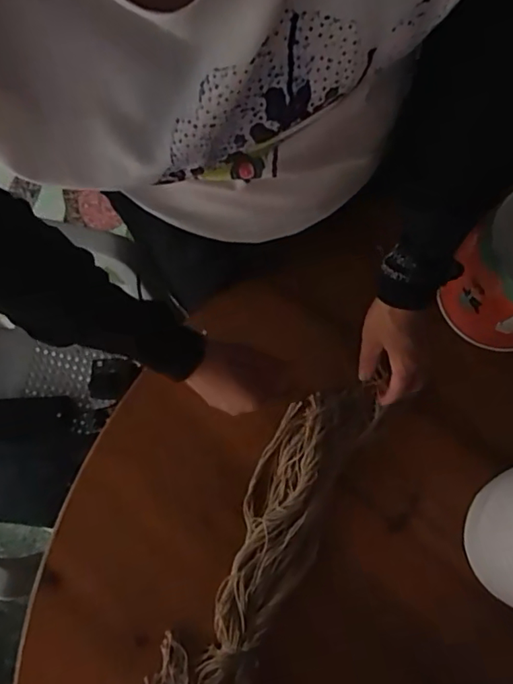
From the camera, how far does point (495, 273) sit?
529mm

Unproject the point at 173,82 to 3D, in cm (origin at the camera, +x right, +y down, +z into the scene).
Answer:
(-3.8, -12.0, 26.0)

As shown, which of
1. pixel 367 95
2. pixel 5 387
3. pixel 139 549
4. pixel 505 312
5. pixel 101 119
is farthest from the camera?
pixel 5 387

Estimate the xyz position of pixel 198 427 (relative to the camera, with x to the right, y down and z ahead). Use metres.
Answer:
(-0.068, 0.105, 0.645)

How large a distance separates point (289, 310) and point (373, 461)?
196 mm

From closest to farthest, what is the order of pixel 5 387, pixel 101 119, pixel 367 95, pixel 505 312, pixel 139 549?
pixel 101 119, pixel 367 95, pixel 505 312, pixel 139 549, pixel 5 387

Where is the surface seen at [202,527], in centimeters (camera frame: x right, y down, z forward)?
(-6.2, 21.6, 61.4)

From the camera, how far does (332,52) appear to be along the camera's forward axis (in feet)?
0.903

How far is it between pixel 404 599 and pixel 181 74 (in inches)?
21.01

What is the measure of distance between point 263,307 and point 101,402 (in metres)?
0.529

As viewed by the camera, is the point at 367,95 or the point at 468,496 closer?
the point at 367,95

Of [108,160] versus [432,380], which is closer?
[108,160]

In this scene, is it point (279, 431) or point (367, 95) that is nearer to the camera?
point (367, 95)

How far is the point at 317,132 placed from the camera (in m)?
0.365

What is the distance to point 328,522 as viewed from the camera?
0.581 metres

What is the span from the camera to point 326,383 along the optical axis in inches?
24.36

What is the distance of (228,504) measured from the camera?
617 mm

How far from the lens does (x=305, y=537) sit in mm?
575

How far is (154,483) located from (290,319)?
0.251 meters

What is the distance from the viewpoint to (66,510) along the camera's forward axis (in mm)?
615

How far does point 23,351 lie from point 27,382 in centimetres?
6.0

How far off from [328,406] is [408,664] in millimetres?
278

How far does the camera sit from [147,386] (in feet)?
2.148
